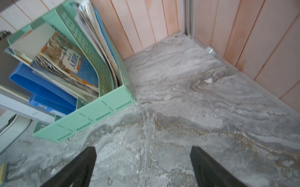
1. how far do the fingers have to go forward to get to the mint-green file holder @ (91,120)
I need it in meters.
0.218
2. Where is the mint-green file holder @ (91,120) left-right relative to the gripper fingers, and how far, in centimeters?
18.3 to the left
